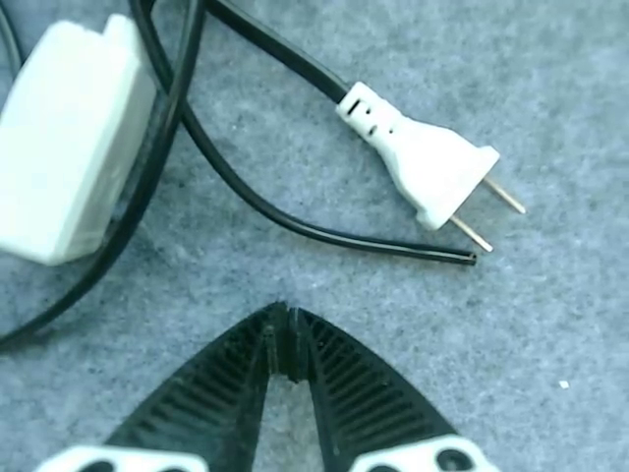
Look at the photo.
> In the actual world, the point at (9, 241) is how far from the point at (564, 167)?
~5.6 inches.
> Report the depth value at the point at (428, 249).
~5.0 inches.
> At what distance from the camera does the point at (9, 241) appear?
~3.8 inches.
> Can you tell how far the point at (227, 306) is from the camera?
~5.2 inches.
> The point at (181, 282) is how far from the camera?
~5.2 inches.
> Does the gap between the lens and the point at (564, 167) exceed 3 inches? (Y/N)
Y.
> What is the distance between the camera and the point at (251, 283)?
~5.2 inches.
> Find the distance between the point at (315, 16) and the camera.
~5.1 inches.
